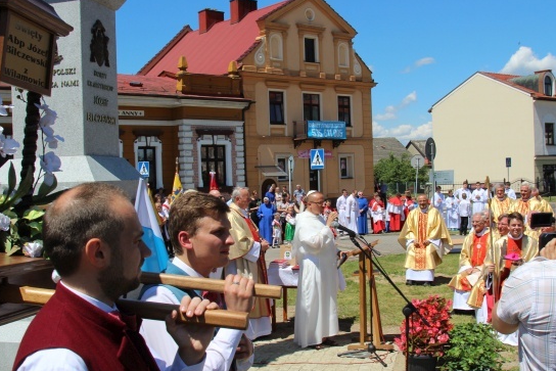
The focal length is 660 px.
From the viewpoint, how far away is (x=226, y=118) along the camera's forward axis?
31612 mm

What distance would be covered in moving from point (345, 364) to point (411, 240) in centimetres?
598

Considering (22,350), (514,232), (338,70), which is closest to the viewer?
(22,350)

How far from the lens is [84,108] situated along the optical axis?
17.2ft

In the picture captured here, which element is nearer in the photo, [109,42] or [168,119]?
[109,42]

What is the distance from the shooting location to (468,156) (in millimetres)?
50551

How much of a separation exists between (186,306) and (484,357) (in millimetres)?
5415

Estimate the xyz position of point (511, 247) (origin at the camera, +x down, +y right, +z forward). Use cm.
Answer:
(81, 305, 853)

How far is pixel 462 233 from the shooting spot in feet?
79.0

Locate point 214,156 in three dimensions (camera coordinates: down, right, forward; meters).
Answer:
(-1.35, -3.02, 31.33)

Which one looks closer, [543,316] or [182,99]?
[543,316]

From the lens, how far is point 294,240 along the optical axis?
8.62m

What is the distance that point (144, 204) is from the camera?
13.6 feet

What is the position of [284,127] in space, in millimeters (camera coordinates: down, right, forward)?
(-2996, 344, 33959)

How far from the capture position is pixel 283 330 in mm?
9574

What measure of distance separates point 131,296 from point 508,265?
585cm

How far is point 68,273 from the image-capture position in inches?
68.3

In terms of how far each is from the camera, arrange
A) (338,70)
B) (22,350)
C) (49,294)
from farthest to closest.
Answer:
(338,70) → (49,294) → (22,350)

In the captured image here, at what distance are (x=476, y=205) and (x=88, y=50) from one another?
20220 mm

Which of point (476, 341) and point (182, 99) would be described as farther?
point (182, 99)

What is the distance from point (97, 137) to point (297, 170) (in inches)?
1140

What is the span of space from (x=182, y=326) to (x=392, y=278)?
483 inches

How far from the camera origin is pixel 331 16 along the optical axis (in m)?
36.0
